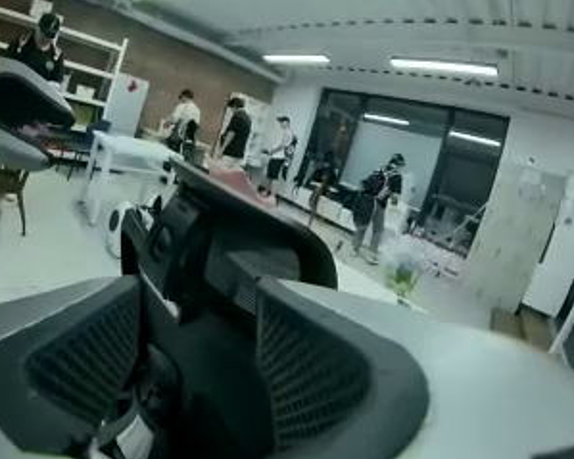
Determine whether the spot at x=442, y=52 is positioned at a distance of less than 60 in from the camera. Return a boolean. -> False
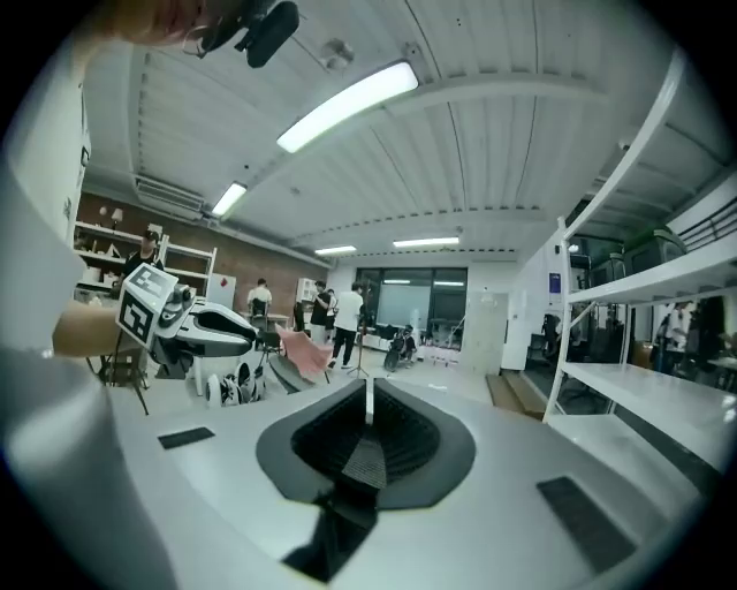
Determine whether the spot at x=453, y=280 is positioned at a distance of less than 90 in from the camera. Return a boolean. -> False
